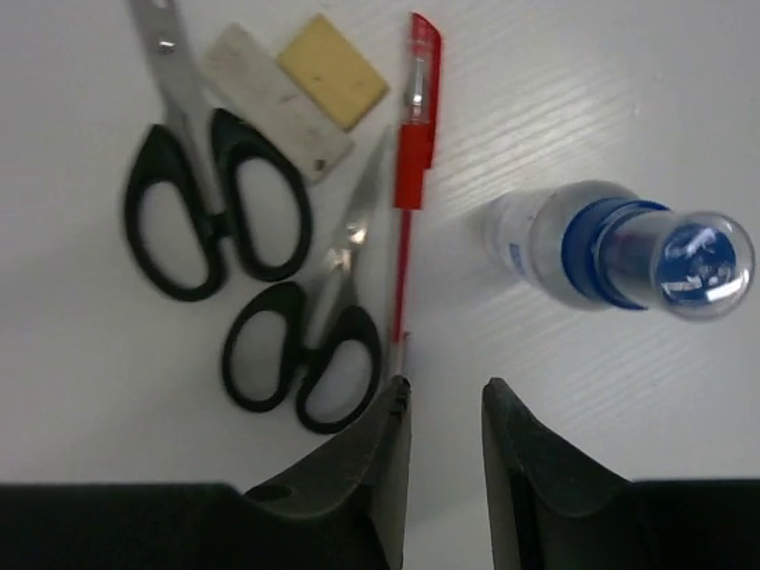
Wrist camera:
how much further forward from the gripper tips to the red pen
(in inches)
roughly 4.2 in
What's the distance from the claw tips to the blue-capped white bottle (inches)?
roughly 2.4 in
pointing line of jaws within 0.9 in of the red pen
no
